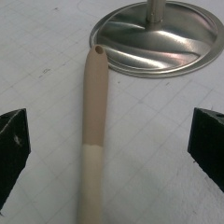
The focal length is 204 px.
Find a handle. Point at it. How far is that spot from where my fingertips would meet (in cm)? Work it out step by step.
Where the fingertips would meet: at (103, 123), depth ≈ 11.2 cm
Handle: at (95, 107), depth ≈ 17.0 cm
Ahead = object depth - fingertip depth = 17.0 - 11.2 = 5.8 cm
Right of the fingertips ≈ -0.2 cm
Down from the fingertips ≈ -1.0 cm
Straight-line distance = sqrt(ahead^2 + right^2 + down^2) = sqrt(5.8^2 + (-0.2)^2 + (-1.0)^2) = 5.9 cm
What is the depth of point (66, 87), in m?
0.206
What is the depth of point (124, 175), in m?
0.143
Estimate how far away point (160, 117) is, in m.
0.166
